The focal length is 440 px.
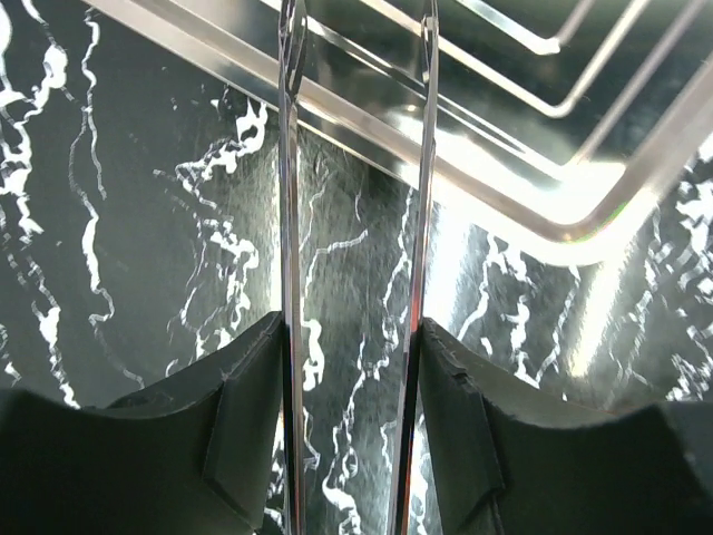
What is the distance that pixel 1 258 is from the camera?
269 mm

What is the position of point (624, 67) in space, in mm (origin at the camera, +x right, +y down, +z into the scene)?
(130, -100, 209)

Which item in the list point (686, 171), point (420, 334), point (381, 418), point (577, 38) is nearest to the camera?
point (420, 334)

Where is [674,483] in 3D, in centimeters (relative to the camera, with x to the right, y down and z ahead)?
(2.6, 1.7, 3.5)

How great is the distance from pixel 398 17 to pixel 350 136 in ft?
0.20

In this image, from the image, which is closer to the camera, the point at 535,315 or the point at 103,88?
the point at 103,88

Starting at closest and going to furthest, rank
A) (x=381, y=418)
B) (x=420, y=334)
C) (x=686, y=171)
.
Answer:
(x=420, y=334)
(x=686, y=171)
(x=381, y=418)

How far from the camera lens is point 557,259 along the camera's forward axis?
23.8cm

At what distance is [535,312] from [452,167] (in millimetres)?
104

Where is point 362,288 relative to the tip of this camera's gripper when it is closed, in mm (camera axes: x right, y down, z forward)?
(5, -9, 113)

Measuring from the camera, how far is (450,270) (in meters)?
0.26

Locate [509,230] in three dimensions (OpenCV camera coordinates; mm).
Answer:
(82, -22, 234)

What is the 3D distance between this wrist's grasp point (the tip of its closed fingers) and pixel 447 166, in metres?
0.12

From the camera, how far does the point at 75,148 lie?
0.24 metres

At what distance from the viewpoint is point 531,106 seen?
218mm

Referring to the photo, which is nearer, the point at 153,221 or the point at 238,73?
the point at 238,73

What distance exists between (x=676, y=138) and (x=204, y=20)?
9.45 inches

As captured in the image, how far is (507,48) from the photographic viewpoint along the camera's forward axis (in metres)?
0.21

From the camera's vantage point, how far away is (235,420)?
8.5 centimetres

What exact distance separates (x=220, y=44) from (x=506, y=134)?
0.493 feet

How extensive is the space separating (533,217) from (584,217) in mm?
27

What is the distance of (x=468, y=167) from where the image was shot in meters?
0.23

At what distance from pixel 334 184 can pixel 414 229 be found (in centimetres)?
5.1

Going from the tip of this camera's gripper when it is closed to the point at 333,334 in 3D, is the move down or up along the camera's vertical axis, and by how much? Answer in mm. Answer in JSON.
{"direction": "down", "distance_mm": 21}

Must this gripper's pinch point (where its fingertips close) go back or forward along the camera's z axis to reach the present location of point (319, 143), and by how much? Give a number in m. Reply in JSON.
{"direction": "forward", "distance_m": 0.083}

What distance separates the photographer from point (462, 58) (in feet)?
0.70

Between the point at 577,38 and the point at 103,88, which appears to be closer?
the point at 577,38
